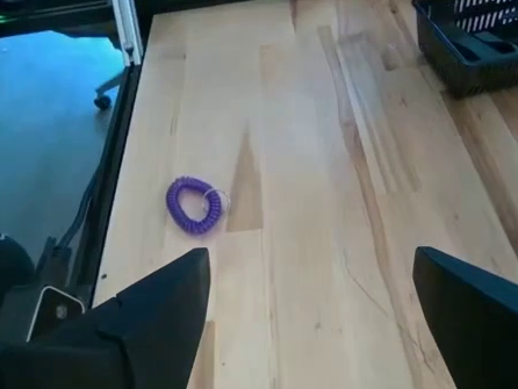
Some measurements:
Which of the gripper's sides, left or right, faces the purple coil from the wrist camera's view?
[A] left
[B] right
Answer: [A] left
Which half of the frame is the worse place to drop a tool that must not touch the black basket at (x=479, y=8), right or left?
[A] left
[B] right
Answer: [B] right
